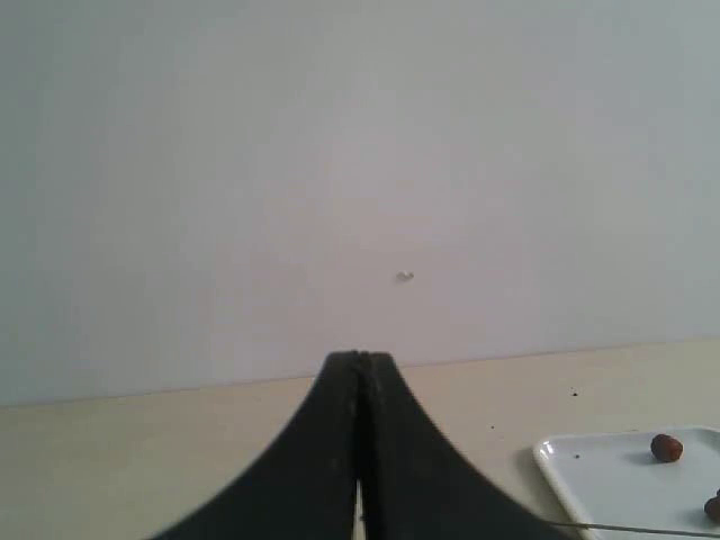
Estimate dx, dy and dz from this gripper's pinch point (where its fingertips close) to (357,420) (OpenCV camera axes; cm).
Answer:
(-0.2, -0.2, -2.5)

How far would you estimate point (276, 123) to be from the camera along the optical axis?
0.597 metres

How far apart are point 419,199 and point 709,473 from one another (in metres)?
0.379

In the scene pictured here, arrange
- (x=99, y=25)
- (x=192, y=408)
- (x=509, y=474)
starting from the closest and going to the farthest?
1. (x=509, y=474)
2. (x=99, y=25)
3. (x=192, y=408)

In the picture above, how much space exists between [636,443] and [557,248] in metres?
0.244

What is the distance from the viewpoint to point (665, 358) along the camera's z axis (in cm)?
71.4

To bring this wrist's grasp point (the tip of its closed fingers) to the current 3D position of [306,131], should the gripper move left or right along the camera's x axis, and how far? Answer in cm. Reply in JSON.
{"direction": "left", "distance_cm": 5.8}

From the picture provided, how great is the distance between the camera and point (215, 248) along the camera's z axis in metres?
0.624

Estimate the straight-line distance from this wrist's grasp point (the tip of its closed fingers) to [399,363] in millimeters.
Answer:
596

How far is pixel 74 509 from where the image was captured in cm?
47.0

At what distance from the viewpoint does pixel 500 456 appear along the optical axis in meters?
0.527

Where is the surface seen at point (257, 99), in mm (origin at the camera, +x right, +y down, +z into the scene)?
(-107, -154, 587)

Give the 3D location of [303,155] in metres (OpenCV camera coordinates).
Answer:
(-0.061, -0.098, 0.611)

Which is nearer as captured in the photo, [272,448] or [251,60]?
[272,448]

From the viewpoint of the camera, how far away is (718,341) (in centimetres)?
75.5

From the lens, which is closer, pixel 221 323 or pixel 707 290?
pixel 221 323

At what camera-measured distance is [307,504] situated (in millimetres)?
65

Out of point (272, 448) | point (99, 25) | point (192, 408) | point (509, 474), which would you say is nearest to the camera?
point (272, 448)

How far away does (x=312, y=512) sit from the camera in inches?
2.47

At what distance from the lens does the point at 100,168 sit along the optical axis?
0.583m

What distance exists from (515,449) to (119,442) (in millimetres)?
393

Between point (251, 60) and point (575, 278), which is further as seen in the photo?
point (575, 278)

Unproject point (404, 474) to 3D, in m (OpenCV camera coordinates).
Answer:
(0.006, 0.030, 0.073)

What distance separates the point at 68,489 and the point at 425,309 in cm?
41.4

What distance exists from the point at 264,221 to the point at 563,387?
1.295 ft

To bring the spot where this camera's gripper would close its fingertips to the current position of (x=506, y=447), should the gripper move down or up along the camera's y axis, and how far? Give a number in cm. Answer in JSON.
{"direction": "down", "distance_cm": 16.4}

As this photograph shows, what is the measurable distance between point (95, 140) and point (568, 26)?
52.2 centimetres
